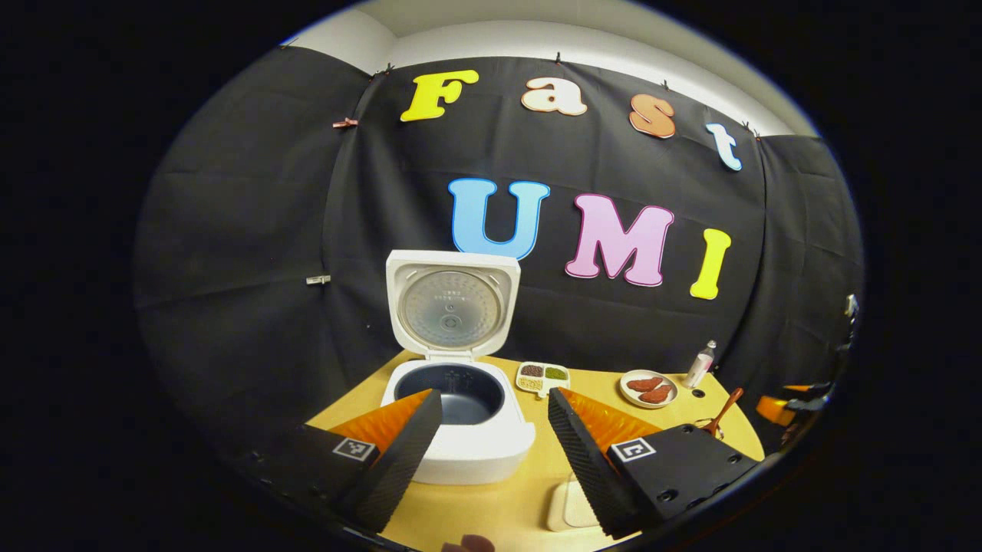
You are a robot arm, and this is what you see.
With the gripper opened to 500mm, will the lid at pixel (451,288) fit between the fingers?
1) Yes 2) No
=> 1)
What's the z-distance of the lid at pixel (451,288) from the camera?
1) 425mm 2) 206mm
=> 1)
